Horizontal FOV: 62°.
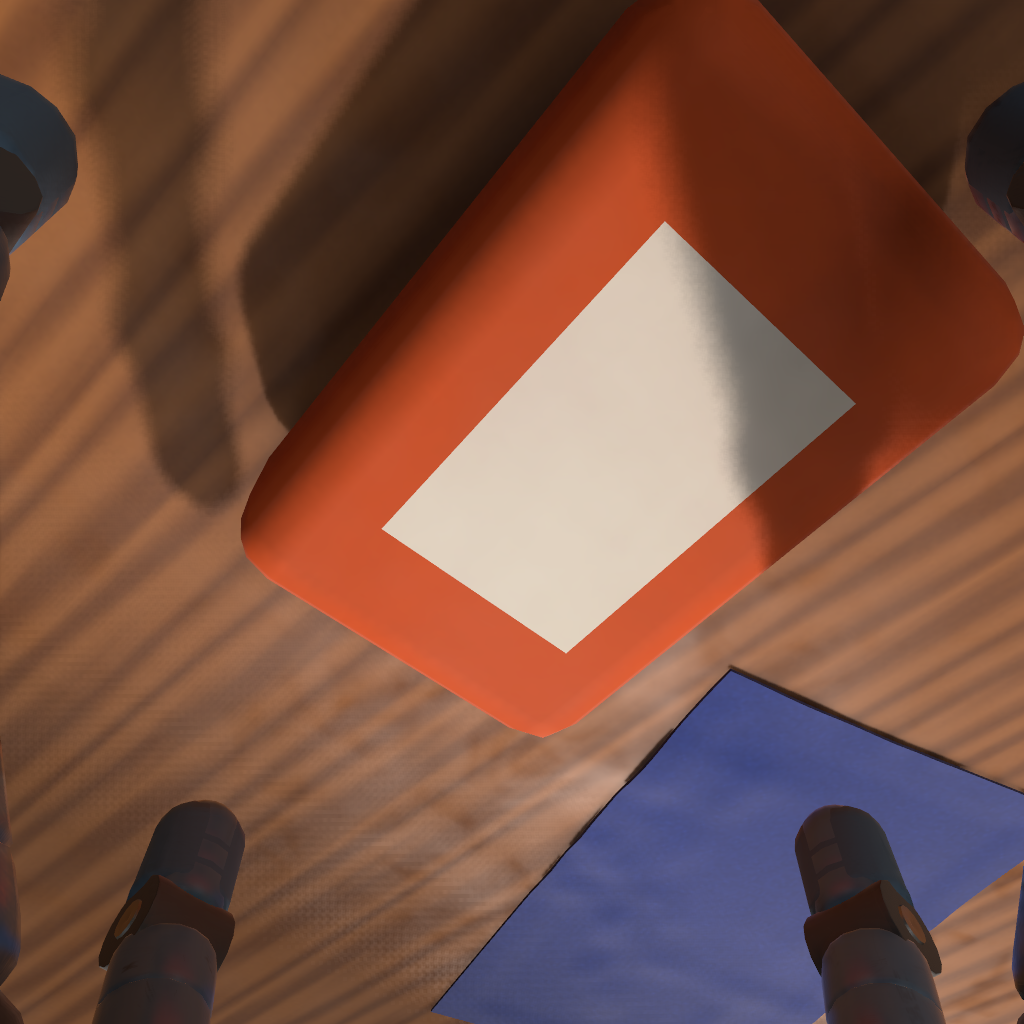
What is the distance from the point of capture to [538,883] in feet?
1.05

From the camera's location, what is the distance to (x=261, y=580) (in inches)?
9.81

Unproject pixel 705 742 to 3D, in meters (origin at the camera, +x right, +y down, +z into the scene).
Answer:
(0.064, 0.076, 0.281)

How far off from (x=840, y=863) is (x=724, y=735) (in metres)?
0.09

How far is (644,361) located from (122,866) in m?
0.28

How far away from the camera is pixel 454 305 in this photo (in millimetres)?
157

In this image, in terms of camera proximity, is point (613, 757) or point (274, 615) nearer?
point (274, 615)

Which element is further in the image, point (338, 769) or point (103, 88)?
point (338, 769)

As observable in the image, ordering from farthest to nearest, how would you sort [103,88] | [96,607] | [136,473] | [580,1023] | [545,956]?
[580,1023] > [545,956] > [96,607] > [136,473] > [103,88]

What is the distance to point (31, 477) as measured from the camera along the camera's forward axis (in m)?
0.23

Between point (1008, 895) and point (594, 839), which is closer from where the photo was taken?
point (594, 839)

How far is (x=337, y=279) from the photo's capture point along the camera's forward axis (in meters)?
0.20

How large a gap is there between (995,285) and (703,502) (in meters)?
0.07

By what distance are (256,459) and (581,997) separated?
27.3cm

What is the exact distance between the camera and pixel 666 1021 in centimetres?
37.1

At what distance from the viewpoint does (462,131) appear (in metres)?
0.19

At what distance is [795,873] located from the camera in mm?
318

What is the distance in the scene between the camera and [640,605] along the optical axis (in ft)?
0.62

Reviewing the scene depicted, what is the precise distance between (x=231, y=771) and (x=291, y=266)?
0.18 meters

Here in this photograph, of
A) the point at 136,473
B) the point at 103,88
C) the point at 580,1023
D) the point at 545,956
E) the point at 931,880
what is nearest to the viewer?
the point at 103,88

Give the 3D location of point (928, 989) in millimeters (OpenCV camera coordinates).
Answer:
(78, 90, 161)

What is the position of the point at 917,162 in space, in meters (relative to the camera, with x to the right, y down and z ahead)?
(0.090, -0.077, 0.189)

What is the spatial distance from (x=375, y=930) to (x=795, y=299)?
0.29m
